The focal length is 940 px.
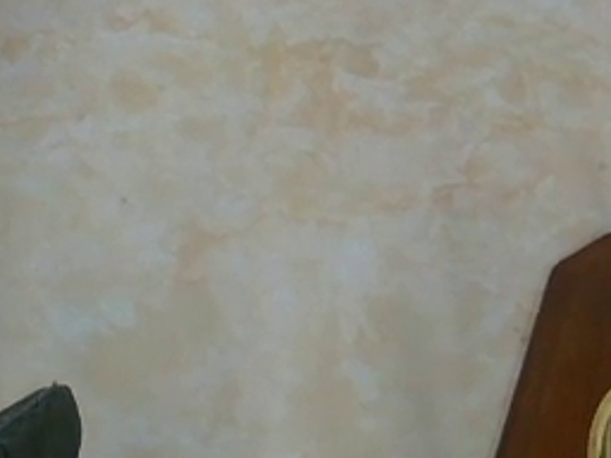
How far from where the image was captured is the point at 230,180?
530 millimetres

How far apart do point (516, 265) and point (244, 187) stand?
0.528 ft

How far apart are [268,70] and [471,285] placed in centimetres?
17.8

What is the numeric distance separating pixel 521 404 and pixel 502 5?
278mm

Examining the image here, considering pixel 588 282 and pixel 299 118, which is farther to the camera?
pixel 299 118

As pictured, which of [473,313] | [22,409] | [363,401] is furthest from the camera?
[473,313]

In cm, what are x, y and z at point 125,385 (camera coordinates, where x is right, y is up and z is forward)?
(-9.0, -7.9, 46.6)

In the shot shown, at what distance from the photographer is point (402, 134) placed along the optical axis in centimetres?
56.2

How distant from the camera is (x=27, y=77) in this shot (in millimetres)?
543

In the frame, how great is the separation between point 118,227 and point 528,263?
0.231 metres

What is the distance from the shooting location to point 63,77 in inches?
21.52

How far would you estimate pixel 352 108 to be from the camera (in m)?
0.565

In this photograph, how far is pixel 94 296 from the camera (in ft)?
1.594

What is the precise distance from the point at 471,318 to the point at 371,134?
0.416 ft

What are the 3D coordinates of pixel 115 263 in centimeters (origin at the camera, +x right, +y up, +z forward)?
(-10.0, -1.9, 49.7)

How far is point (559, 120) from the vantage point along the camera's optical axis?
584 mm

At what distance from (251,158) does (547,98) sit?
0.196 meters

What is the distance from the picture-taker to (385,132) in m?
0.560

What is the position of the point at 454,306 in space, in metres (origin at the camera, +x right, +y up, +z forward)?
(0.083, -0.043, 0.512)

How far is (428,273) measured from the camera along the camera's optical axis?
1.704 ft

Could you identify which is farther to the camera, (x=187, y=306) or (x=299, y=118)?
(x=299, y=118)

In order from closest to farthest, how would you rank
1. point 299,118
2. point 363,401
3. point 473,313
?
point 363,401 → point 473,313 → point 299,118
